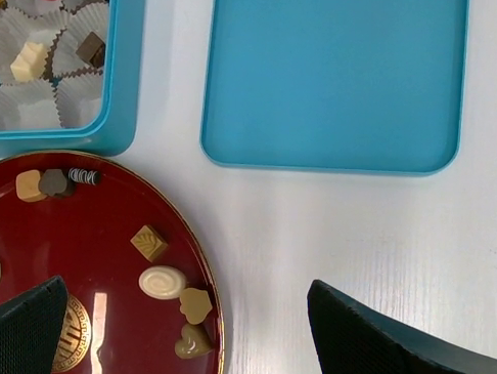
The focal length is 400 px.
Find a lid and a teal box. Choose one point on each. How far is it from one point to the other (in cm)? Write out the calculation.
Lid: pixel (332, 82), depth ~ 31.0 cm
Teal box: pixel (107, 135), depth ~ 31.0 cm
Offset across the image ~ 18.0 cm
Depth offset = 31.0 - 31.0 = 0.0 cm
Distance = sqrt(offset across the image**2 + depth offset**2) = sqrt(18.0**2 + 0.0**2) = 18.0 cm
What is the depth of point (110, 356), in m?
0.329
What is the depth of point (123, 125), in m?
0.322
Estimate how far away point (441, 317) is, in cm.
27.9
